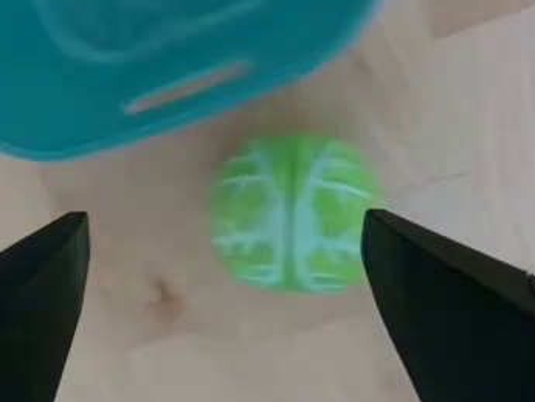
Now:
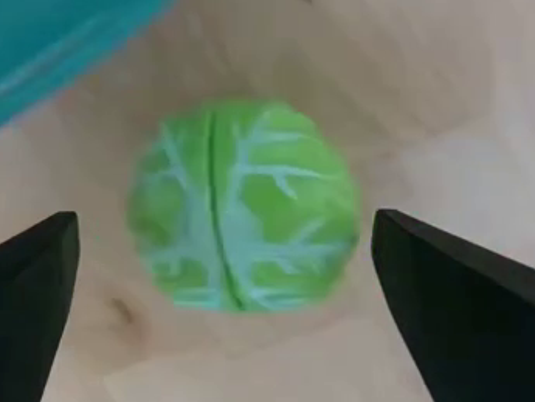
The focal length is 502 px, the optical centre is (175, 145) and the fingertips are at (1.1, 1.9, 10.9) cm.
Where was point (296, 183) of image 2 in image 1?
[349, 198]
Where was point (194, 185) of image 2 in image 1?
[276, 189]
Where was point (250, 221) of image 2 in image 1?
[314, 219]
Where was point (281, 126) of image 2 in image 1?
[342, 155]
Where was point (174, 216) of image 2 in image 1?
[256, 209]
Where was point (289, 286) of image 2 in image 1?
[333, 274]
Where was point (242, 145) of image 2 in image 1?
[316, 164]
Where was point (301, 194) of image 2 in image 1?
[350, 206]
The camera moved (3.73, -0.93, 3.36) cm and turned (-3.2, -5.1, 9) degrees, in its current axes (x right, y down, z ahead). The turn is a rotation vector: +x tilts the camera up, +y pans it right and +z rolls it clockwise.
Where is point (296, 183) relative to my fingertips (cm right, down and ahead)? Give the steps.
Same point in image 1: (349, 198)
Lens distortion: small
With the camera's turn undone = (349, 198) rotated by (3.2, 5.1, -9) degrees = (404, 139)
Shift in x = 404 - 296 = 108 px
Pixels from centre = 404 - 175 = 229 px
Depth = (focal length × move right - pixels from centre × move ahead) / shift = (502 × 3.73 - 229 × 3.36) / 108 = (1872.46 - 769.44) / 108 = 1103.02 / 108 = 10.2 cm
Right of the camera = (x - centre x) × depth / focal length = (296 - 175) × 10.2 / 502 = 2.5 cm
Down from the camera = (y - centre y) × depth / focal length = (183 - 145) × 10.2 / 502 = 0.8 cm
From the fingertips = (right, down, depth) - fingertips = (2.5, 0.8, 10.2) - (1.1, 1.9, 10.9) = (1.4, -1.1, -0.7) cm
Is that point where the fingertips would close? maybe
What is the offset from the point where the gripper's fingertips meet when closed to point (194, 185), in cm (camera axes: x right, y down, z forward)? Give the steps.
Same point in image 1: (276, 189)
Lens distortion: small
With the camera's turn undone = (276, 189) rotated by (3.2, 5.1, -9) degrees = (327, 141)
Shift in x = 327 - 194 = 133 px
Pixels from centre = 327 - 175 = 152 px
Depth = (focal length × move right - pixels from centre × move ahead) / shift = (502 × 3.73 - 152 × 3.36) / 133 = (1872.46 - 510.72) / 133 = 1361.74 / 133 = 10.2 cm
Right of the camera = (x - centre x) × depth / focal length = (194 - 175) × 10.2 / 502 = 0.4 cm
Down from the camera = (y - centre y) × depth / focal length = (185 - 145) × 10.2 / 502 = 0.8 cm
From the fingertips = (right, down, depth) - fingertips = (0.4, 0.8, 10.2) - (1.1, 1.9, 10.9) = (-0.7, -1.1, -0.7) cm
Is that point where the fingertips would close? maybe
